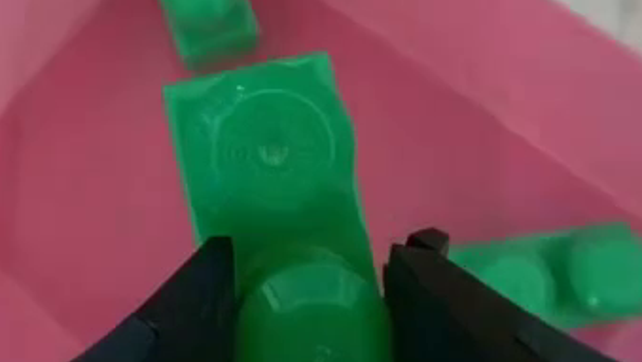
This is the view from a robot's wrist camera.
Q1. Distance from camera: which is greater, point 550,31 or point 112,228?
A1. Point 112,228.

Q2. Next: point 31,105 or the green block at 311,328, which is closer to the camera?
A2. The green block at 311,328.

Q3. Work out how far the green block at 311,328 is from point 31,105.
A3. 19.4cm.

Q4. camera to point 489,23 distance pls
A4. 19.8cm.

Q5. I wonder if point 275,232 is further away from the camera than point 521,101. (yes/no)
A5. No.

